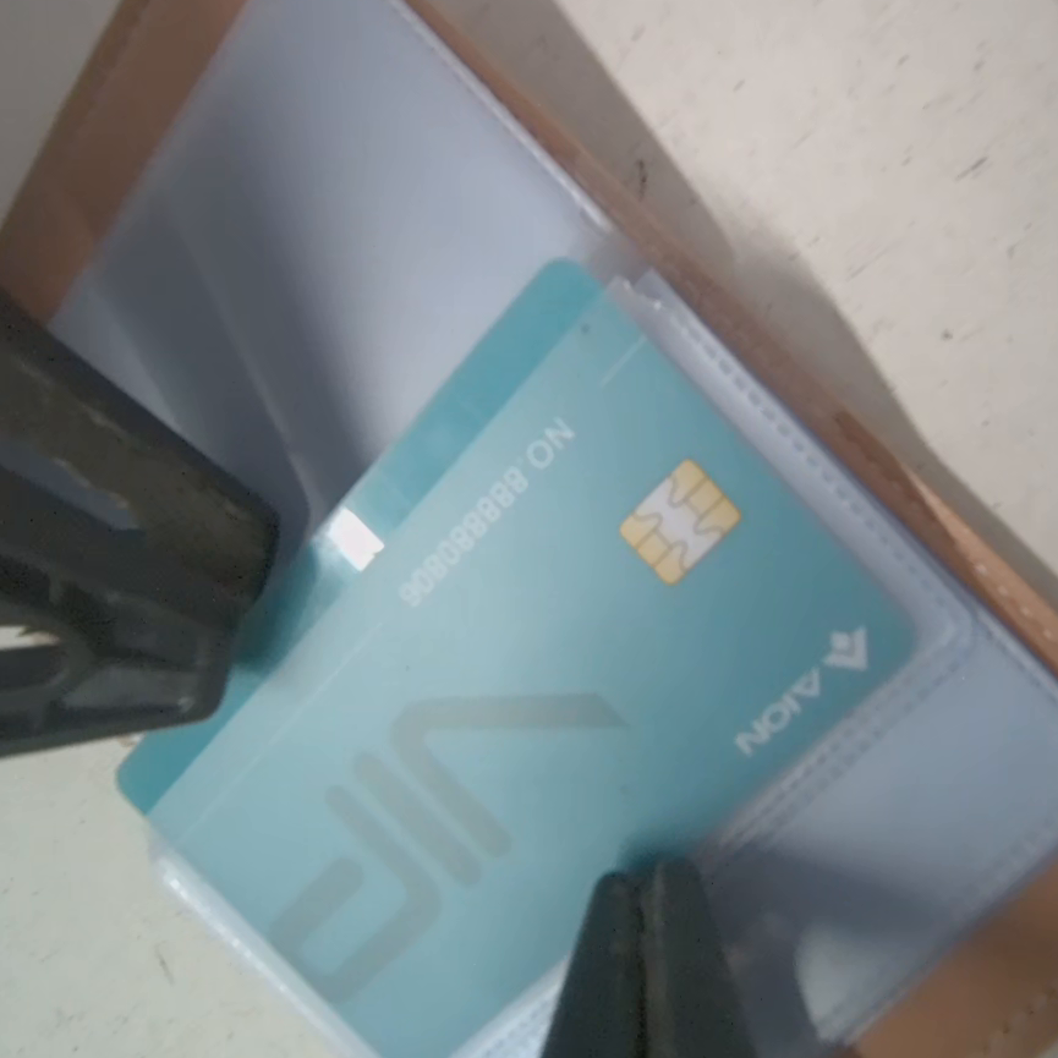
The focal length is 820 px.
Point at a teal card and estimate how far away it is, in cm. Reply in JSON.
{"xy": [607, 628], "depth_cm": 9.1}
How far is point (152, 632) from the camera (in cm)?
9.3
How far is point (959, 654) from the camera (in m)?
0.08
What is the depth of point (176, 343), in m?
0.11
